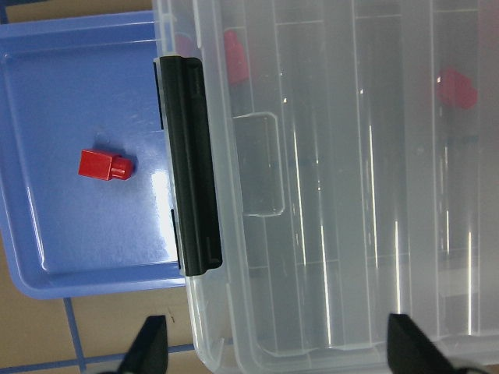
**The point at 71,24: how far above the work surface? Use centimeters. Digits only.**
2.7

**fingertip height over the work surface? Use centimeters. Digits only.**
31.6

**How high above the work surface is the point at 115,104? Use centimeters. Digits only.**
0.0

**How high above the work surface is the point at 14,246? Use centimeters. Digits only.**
2.4

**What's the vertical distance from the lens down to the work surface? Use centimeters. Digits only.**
46.5

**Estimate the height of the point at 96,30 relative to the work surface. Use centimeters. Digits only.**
2.4

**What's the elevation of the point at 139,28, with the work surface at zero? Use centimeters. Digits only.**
2.1

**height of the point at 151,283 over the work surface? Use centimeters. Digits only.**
1.9

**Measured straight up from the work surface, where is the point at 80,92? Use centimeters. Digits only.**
0.0

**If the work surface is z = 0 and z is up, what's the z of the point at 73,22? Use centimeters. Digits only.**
2.7

